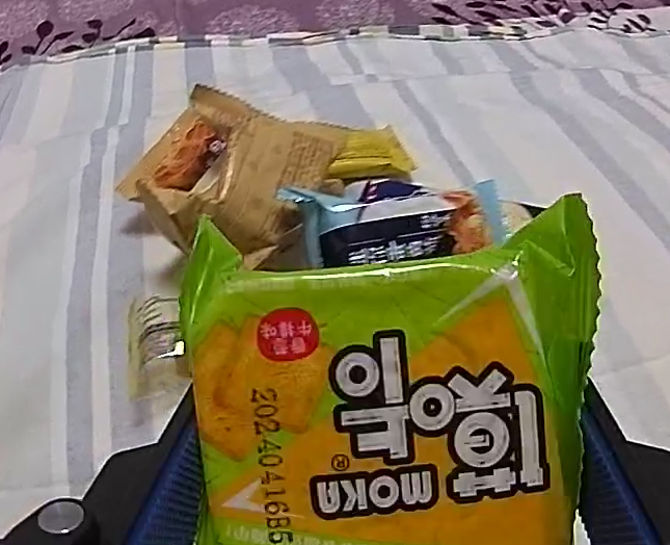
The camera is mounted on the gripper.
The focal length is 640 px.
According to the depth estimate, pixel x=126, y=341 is 284 mm from the camera.
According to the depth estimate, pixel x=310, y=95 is 451 mm from the camera.
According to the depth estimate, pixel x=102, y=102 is 524 mm from the camera.
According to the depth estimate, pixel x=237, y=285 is 100 mm from the camera.
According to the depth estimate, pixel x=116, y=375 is 271 mm from the camera.
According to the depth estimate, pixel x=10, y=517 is 221 mm from the camera.
